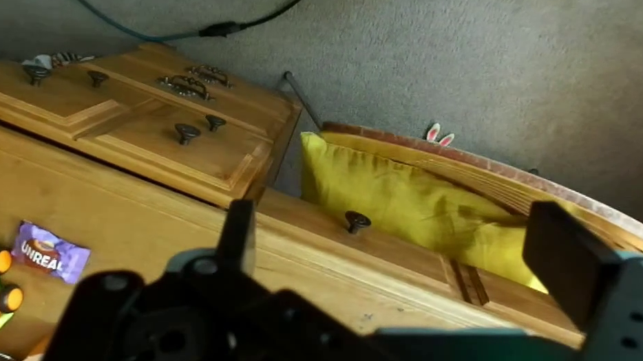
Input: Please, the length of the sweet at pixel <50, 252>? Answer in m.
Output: 0.072 meters
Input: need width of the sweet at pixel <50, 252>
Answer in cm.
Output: 3.5 centimeters
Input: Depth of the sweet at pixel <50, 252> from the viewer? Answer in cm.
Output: 49.5 centimeters
